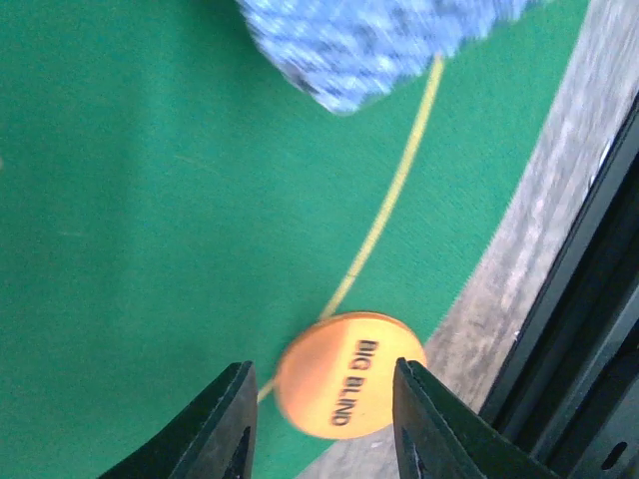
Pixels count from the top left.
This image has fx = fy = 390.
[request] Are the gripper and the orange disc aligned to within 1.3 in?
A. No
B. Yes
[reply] B.
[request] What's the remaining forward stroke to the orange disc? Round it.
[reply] 1 in
